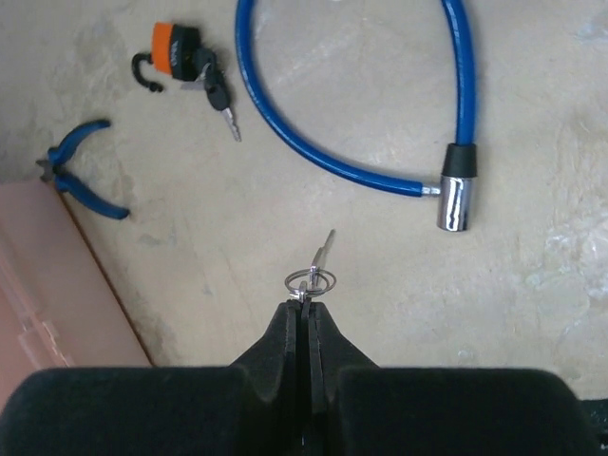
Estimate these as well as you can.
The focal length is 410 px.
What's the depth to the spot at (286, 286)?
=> around 0.38 m
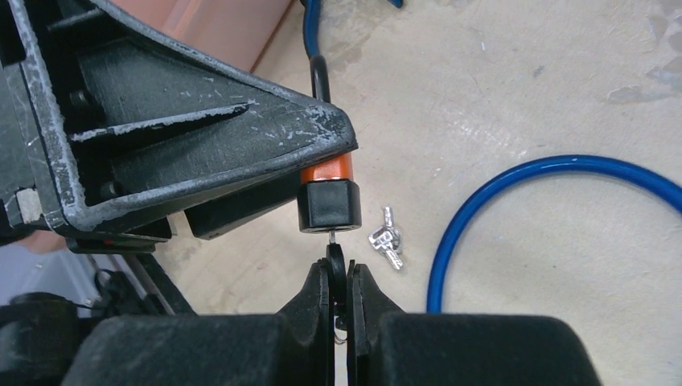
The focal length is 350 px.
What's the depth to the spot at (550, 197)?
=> around 0.25 m
